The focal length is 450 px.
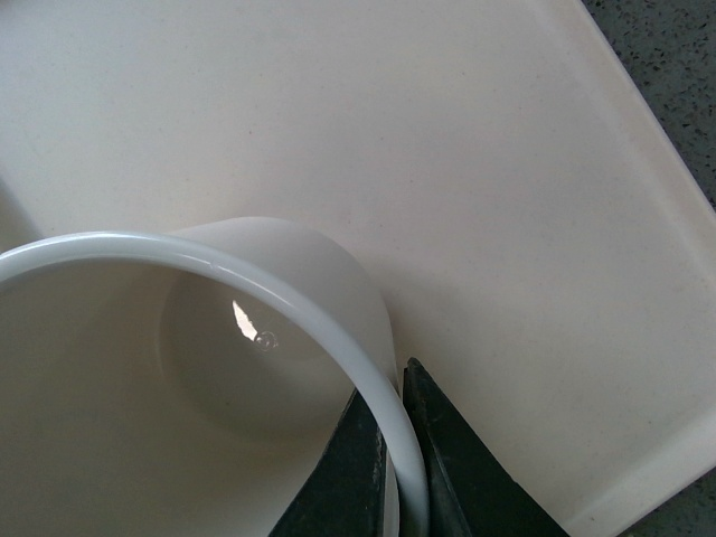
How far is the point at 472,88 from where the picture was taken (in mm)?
168

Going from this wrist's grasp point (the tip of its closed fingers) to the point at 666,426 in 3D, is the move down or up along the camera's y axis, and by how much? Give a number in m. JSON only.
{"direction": "down", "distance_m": 0.038}

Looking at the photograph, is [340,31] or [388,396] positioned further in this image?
[340,31]

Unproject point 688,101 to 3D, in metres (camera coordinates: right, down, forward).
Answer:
(0.130, -0.068, 0.173)

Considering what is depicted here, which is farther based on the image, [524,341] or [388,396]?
[524,341]

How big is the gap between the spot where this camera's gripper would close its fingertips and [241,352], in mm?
78

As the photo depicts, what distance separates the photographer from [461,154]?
0.168 meters

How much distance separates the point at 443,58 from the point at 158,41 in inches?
4.15

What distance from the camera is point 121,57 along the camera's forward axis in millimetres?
160

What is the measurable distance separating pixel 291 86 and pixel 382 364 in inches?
4.89

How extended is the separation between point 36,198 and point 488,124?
0.169 metres

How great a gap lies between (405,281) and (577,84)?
101 millimetres

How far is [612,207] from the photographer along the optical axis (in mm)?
171

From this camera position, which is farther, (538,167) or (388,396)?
(538,167)

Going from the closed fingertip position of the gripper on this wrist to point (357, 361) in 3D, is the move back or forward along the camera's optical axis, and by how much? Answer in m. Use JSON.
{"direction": "back", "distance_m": 0.033}

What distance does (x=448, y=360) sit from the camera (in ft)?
0.555

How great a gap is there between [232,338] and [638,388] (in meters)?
0.158

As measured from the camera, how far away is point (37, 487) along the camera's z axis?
0.323 feet

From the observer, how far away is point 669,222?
0.172 meters

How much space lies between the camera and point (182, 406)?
151 millimetres

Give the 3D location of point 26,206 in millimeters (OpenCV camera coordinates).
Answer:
(-120, -24, 159)

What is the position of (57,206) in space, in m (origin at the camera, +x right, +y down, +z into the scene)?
(-0.109, -0.024, 0.160)

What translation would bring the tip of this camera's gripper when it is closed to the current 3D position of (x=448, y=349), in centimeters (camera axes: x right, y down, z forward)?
(2.6, 0.6, 6.9)

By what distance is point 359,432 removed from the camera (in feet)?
0.242

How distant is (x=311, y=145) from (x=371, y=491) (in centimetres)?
13.0
